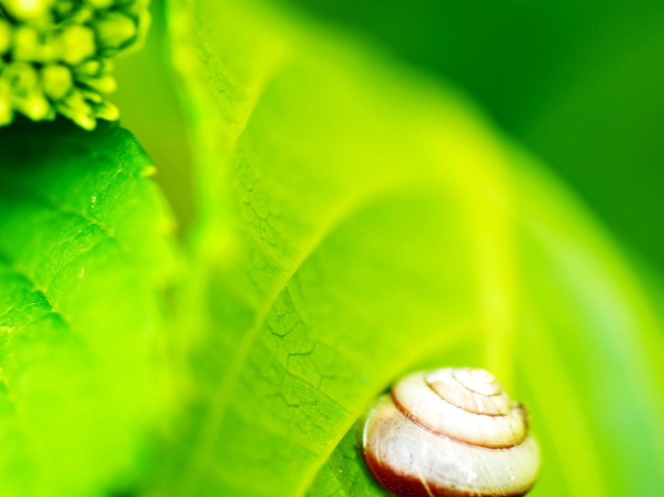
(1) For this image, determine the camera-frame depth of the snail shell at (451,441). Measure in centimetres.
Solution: 12.1 cm.
